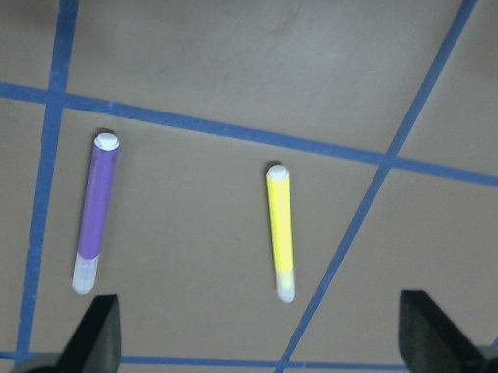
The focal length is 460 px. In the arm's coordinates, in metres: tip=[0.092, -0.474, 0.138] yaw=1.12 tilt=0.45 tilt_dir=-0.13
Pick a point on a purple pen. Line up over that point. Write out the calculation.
Purple pen: at (105, 150)
Where the gripper would land: (203, 102)
Offset right in the picture ~ -0.064 m
Offset up in the picture ~ -0.021 m
Picture right, in the arm's axes = (cos(yaw), sin(yaw)) = (cos(1.12), sin(1.12)) = (0.436, 0.900)
Picture up, in the arm's axes = (-sin(yaw), cos(yaw)) = (-0.900, 0.436)
Move = offset right * picture right + offset up * picture up = -0.064 * (0.436, 0.900) + (-0.021) * (-0.900, 0.436) = (-0.009, -0.067) m
Target = tip + move = (0.092, -0.474) + (-0.009, -0.067) = (0.083, -0.541) m
Distance to move = sqrt((-0.009)**2 + (-0.067)**2) = 0.068 m
Already lined up (within 0.02 m)? 0.068 >= 0.02, so no
